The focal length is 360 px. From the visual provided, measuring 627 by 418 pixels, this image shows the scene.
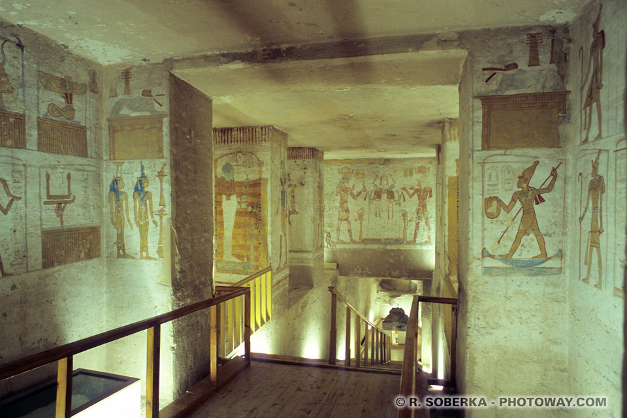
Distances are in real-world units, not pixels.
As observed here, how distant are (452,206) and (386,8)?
13.4ft

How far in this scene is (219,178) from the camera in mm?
6348

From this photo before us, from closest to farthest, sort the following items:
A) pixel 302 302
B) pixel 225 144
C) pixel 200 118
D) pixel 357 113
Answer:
1. pixel 200 118
2. pixel 357 113
3. pixel 225 144
4. pixel 302 302

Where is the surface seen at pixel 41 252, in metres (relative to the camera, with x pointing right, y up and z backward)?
(-2.03, -0.32, -2.71)

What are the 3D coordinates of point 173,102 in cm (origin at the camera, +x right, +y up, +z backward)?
(-122, 92, -316)

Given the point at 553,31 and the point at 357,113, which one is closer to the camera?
the point at 553,31

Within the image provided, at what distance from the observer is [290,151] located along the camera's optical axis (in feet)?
27.4

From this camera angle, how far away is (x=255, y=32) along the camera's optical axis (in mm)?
2680

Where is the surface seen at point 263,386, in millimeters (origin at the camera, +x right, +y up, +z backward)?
(-438, -1554, -3182)

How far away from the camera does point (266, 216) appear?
605cm

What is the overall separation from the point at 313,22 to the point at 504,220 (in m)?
1.92

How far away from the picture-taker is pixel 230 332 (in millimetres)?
4645

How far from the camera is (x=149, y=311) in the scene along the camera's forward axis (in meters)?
3.18

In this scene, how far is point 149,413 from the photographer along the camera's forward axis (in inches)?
88.7

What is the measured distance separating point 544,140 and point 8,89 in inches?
146

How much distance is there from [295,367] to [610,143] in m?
3.12

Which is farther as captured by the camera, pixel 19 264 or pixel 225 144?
pixel 225 144

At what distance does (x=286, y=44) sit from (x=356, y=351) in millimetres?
4153

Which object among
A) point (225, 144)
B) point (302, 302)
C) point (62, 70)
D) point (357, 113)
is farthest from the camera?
point (302, 302)

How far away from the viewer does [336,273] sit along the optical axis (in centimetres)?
1039

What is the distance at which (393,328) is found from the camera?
1442 cm

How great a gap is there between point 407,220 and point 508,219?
791 centimetres

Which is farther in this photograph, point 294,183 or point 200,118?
point 294,183
